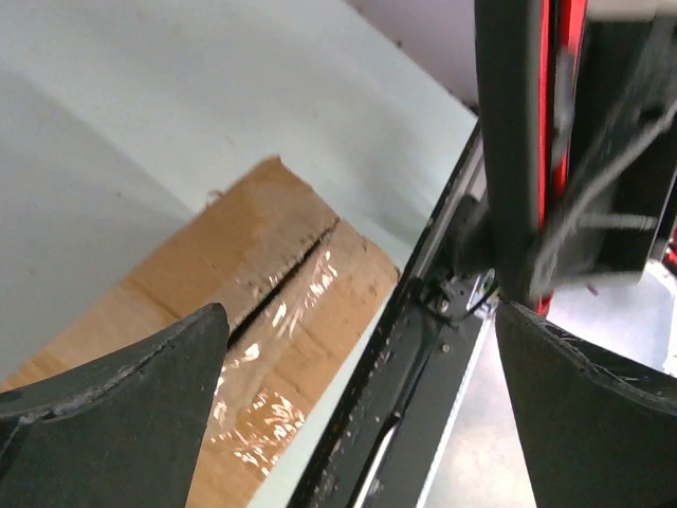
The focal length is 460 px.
Question: How far forward is the box at column 267, row 256, measured from the fingertips along where the gripper points? Measure in centimeters. Number only.
Answer: 10.3

Question: Tell me which way, left or right, the TCP should go for the box at column 267, row 256.
Answer: left

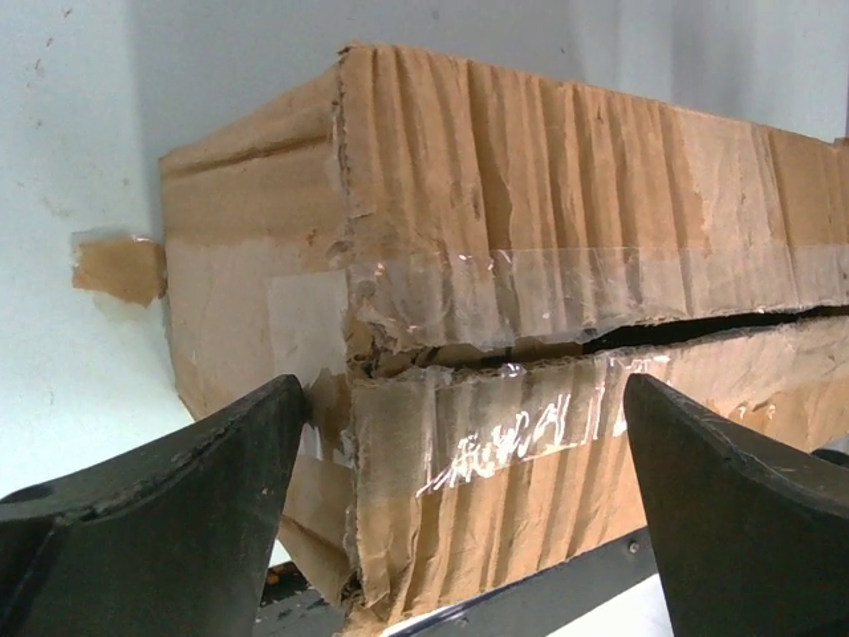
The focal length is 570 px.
Question: How far forward is the cardboard at column 454, row 212, measured from the fingertips along where the gripper points? Measure in centimeters. Number only.
Answer: 1.4

